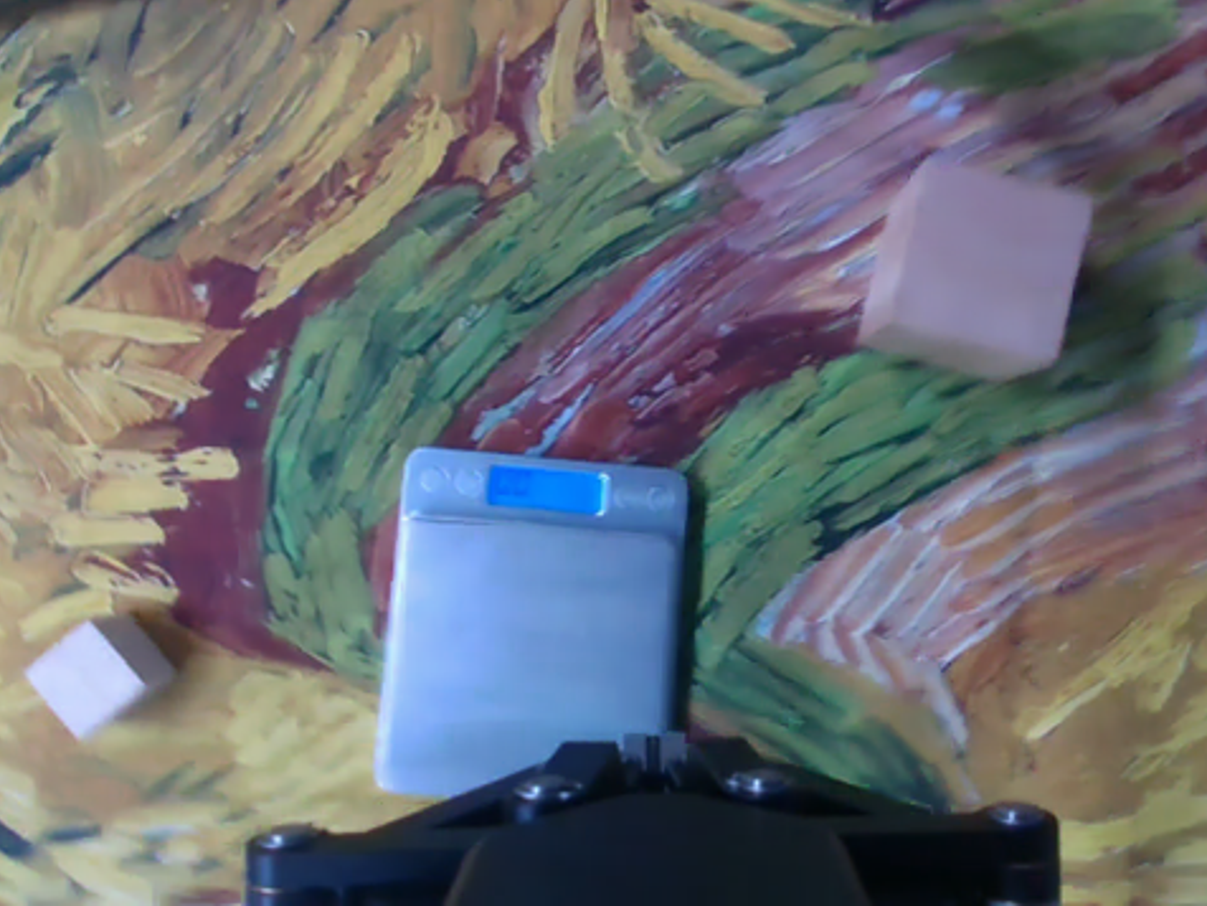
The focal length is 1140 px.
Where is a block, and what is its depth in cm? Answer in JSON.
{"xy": [100, 673], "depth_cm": 40.1}
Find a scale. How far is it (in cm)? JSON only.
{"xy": [533, 628], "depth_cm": 42.0}
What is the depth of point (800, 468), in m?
0.437
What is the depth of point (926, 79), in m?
0.447
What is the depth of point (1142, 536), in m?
0.438
